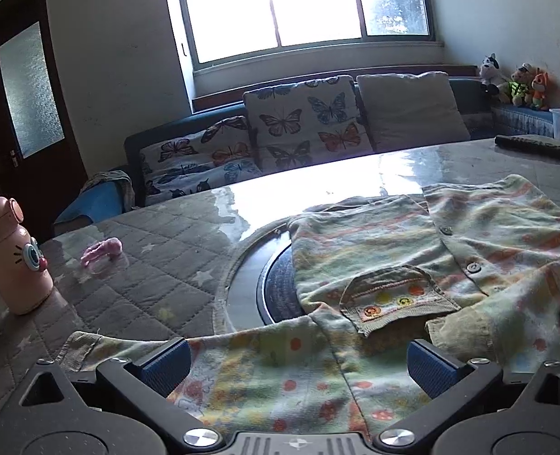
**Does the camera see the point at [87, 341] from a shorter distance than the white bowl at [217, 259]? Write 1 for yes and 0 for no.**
I can't find the white bowl in this picture.

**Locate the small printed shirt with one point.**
[456, 231]

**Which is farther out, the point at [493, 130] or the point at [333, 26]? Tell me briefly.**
The point at [333, 26] is farther.

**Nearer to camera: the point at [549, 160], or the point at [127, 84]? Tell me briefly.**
The point at [549, 160] is closer to the camera.

